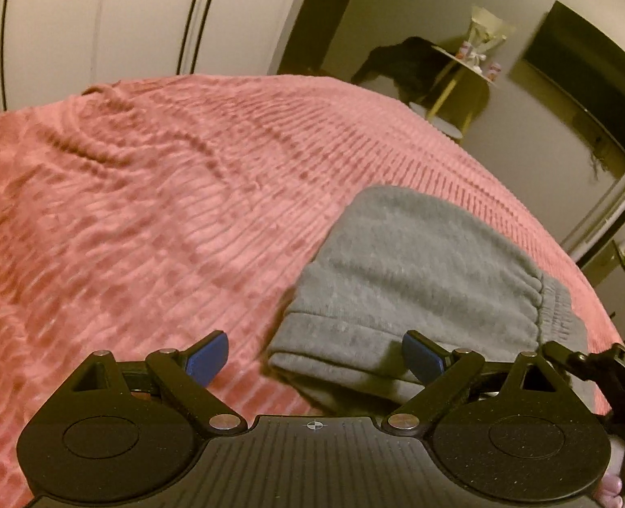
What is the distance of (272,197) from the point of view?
11.62 inches

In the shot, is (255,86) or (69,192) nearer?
(69,192)

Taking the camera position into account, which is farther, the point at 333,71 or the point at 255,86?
the point at 333,71

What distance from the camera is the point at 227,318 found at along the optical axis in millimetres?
200

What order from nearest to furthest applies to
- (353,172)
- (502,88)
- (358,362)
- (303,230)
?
(358,362), (303,230), (353,172), (502,88)

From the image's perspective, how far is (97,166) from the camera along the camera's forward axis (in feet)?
0.778

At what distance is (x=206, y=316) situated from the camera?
19.4cm

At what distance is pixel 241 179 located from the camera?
29.4 cm

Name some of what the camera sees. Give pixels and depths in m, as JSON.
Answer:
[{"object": "dark garment", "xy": [401, 65], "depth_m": 1.535}, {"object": "pink ribbed bedspread", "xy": [159, 204], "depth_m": 0.239}, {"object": "folded grey pants", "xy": [414, 276], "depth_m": 0.201}, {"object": "small yellow-legged side table", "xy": [442, 97], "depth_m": 1.398}]

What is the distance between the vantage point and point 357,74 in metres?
1.712

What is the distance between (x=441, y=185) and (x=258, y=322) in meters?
0.383

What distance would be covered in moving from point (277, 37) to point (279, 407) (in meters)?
1.473

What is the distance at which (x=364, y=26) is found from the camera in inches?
72.92

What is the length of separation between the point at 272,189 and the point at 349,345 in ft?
0.629

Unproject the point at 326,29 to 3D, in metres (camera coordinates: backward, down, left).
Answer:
(-2.008, -1.842, -0.114)

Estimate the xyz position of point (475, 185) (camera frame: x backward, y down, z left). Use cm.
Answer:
(-51.4, -13.2, -30.9)

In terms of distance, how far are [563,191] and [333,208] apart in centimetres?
187.7

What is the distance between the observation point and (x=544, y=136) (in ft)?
4.447
